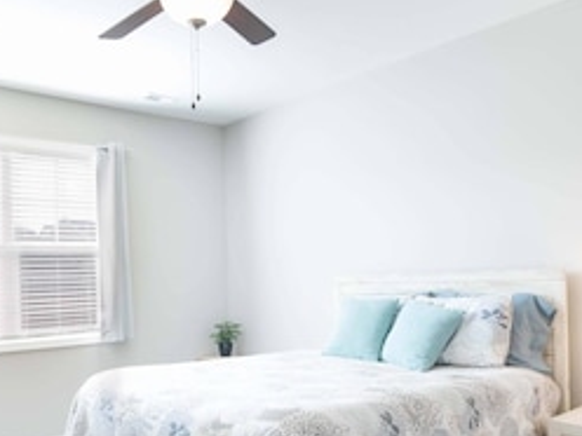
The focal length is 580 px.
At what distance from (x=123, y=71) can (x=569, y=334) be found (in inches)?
119

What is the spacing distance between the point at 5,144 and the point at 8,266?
85cm

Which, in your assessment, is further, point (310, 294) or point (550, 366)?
point (310, 294)

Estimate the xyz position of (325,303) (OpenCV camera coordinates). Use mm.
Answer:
(226, 663, 4344)

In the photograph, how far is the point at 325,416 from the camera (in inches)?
73.9

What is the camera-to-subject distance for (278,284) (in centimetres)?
472

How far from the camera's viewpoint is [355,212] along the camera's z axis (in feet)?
13.8

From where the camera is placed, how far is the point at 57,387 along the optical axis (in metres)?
3.95

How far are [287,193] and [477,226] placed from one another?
1.61m

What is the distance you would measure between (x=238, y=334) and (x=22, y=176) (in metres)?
2.12

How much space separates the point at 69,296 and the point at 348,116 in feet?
8.00

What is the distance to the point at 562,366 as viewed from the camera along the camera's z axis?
3057mm

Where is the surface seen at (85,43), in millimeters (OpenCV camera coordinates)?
(-1186, -976, 3281)

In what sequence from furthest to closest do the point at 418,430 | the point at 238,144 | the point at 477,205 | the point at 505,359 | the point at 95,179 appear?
the point at 238,144
the point at 95,179
the point at 477,205
the point at 505,359
the point at 418,430

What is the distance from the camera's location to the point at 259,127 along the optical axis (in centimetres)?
495

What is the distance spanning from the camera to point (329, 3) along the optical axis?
307 cm

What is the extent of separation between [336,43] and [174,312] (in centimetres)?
248

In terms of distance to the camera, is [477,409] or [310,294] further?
[310,294]

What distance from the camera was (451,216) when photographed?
369cm

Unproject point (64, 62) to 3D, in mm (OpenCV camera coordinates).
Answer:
(-1413, -943, 3526)

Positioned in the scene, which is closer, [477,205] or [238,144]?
[477,205]

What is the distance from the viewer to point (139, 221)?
4595 millimetres

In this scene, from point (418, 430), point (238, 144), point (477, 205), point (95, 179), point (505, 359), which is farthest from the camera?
point (238, 144)
